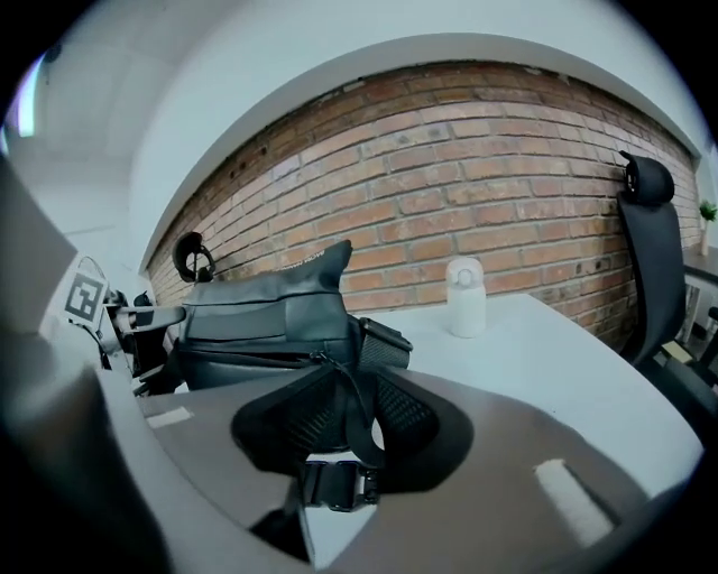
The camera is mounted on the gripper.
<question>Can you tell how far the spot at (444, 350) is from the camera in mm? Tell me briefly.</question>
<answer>259 mm, roughly.</answer>
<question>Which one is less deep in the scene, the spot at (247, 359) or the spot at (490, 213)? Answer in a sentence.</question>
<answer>That would be the spot at (247, 359).</answer>
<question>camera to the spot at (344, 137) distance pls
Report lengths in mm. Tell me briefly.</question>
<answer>Looks like 390 mm.</answer>
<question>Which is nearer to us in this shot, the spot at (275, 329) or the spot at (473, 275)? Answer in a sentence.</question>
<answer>The spot at (275, 329) is in front.</answer>
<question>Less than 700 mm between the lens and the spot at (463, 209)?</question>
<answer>Yes.</answer>
